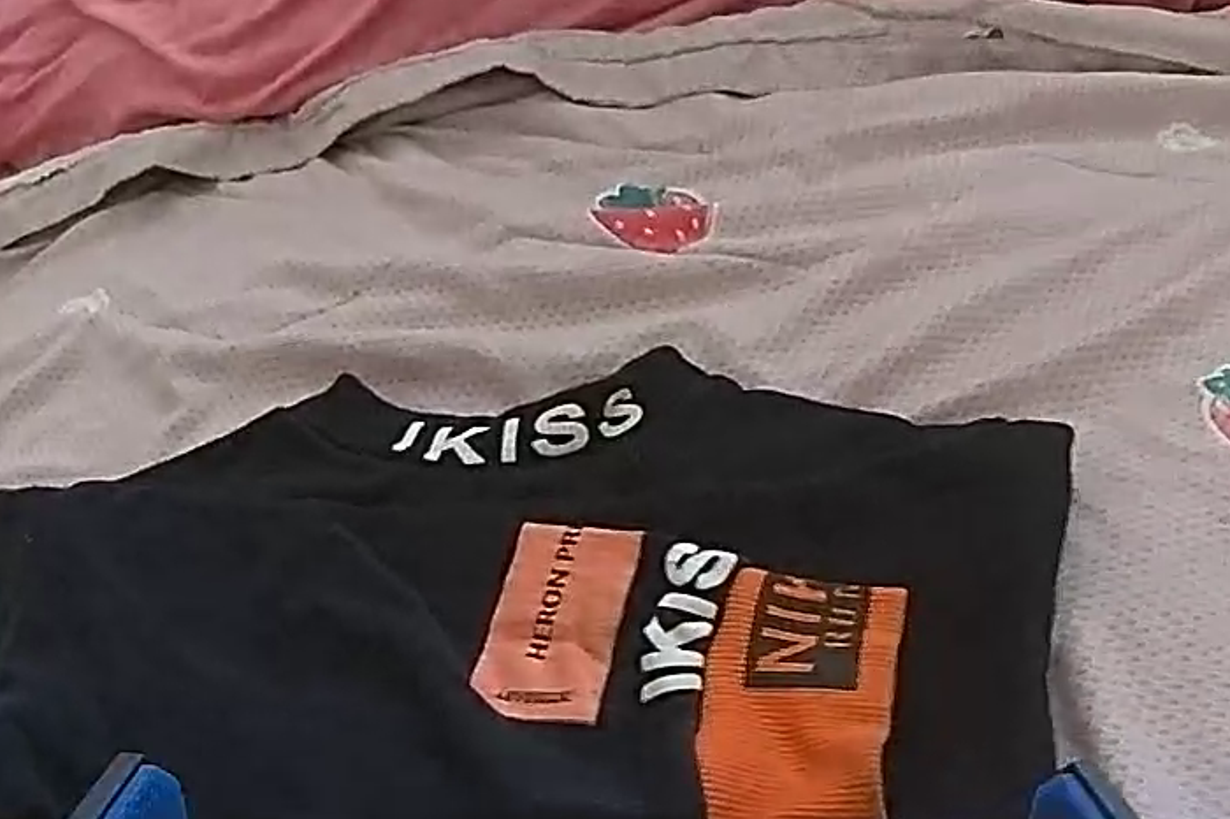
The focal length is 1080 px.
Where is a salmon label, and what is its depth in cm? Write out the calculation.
Location: (543, 666)
Edge pixels: (495, 604), (620, 635)
Size in the image = √((620 − 495)² + (635 − 604)²) = 129 px
Real size ≈ 4.1 cm
Distance from the camera = focal length × real size ÷ size in the image = 1080 × 4.1 ÷ 129 = 34.3 cm
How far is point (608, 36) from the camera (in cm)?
60.1
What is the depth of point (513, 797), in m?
0.27
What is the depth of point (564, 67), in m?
0.58
